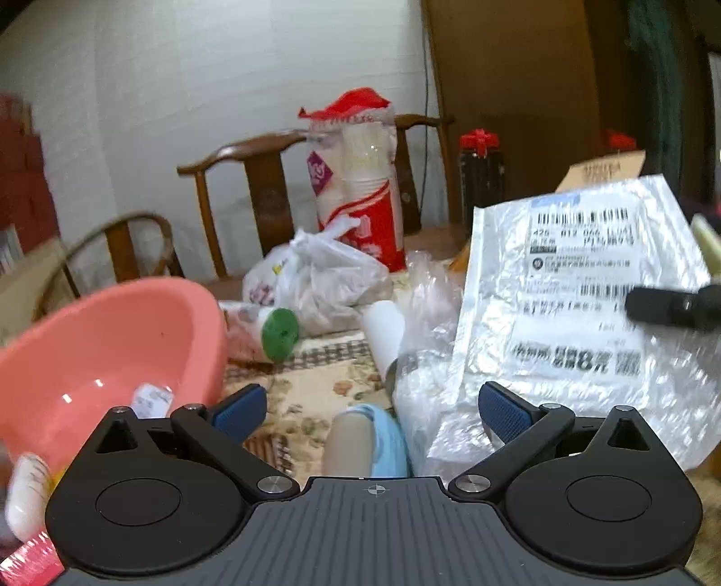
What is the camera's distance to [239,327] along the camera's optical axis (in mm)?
290

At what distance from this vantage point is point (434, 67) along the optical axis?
113.0 cm

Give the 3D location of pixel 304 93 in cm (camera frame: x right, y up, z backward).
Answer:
(-26.0, 77.6, -104.1)

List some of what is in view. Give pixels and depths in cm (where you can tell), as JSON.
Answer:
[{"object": "green-capped bottle", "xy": [279, 333], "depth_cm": 29.4}, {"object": "white plastic bag", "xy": [315, 279], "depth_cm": 34.1}, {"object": "floral tablecloth", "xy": [311, 387], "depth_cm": 26.6}, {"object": "cup pack", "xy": [356, 180], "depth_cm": 39.8}, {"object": "silver bubble mailer", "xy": [581, 316]}, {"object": "pink basin", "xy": [103, 356], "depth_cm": 25.6}]

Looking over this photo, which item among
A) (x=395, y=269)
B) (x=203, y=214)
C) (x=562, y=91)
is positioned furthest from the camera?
(x=203, y=214)

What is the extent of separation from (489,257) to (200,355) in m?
0.18

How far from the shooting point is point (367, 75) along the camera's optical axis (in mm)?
1086

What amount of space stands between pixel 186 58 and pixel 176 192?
530mm

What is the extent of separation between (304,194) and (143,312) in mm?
1063

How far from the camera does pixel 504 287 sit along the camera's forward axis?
18.9cm

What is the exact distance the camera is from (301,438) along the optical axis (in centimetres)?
21.9

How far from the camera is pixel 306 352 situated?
307mm

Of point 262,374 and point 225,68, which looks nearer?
point 262,374

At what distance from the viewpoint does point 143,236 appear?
1067mm

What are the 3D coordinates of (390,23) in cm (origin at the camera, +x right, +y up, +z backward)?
(6.4, 113.8, -100.8)

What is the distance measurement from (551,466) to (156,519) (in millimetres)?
79

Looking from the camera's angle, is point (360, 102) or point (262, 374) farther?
point (360, 102)

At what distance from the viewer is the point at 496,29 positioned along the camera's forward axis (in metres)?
0.74
